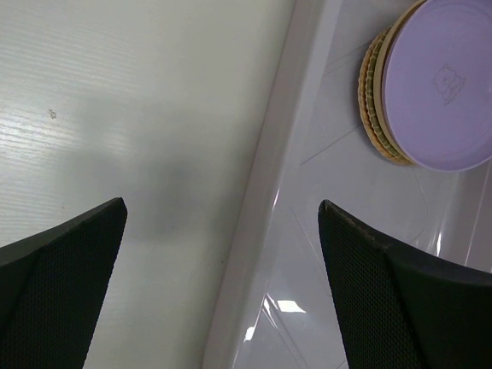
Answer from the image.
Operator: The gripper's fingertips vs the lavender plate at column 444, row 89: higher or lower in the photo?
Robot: lower
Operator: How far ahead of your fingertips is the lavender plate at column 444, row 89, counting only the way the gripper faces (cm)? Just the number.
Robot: 24.9
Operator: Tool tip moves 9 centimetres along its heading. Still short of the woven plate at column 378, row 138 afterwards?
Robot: yes
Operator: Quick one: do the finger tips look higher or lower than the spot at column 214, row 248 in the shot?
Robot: higher
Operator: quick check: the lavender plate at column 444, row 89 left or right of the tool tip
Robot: right
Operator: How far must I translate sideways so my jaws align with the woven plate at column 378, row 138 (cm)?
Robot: 17.3 right
